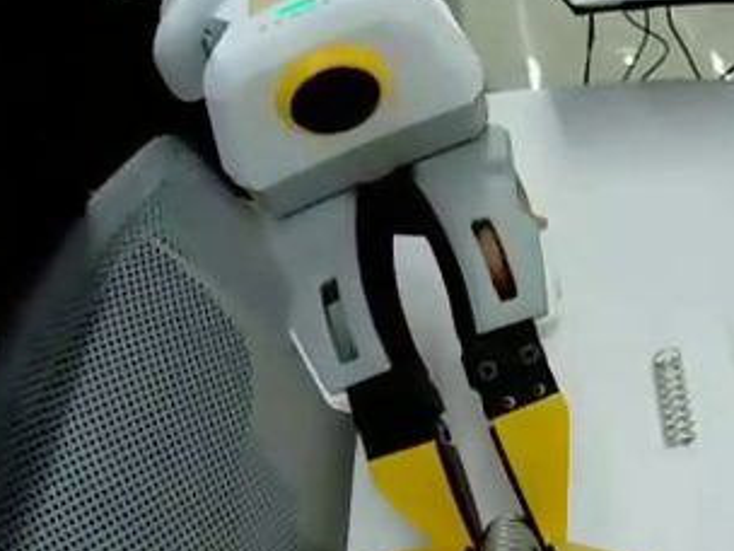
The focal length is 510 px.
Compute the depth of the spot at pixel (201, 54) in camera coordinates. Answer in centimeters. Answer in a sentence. Looking through the camera, the spot at pixel (201, 54) is about 13 cm away.
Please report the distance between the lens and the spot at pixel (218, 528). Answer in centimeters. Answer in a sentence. The distance between the lens and the spot at pixel (218, 528) is 22 cm.
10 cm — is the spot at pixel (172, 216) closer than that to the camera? no
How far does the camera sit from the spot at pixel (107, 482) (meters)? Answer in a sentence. The depth of the spot at pixel (107, 482) is 0.18 m.
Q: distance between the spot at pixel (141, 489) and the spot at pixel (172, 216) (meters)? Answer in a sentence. The vector from the spot at pixel (141, 489) to the spot at pixel (172, 216) has a length of 0.13 m.
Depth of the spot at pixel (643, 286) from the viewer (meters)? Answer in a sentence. From the viewpoint of this photo, the spot at pixel (643, 286) is 0.28 m away.
